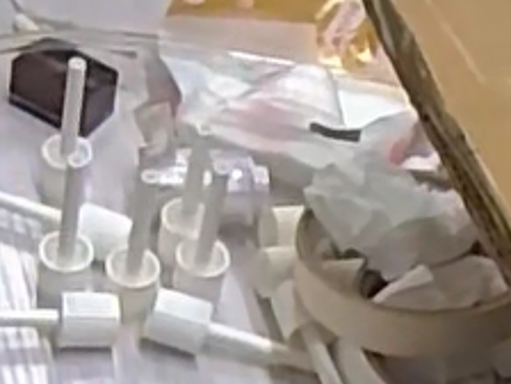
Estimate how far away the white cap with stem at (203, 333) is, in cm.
44.4
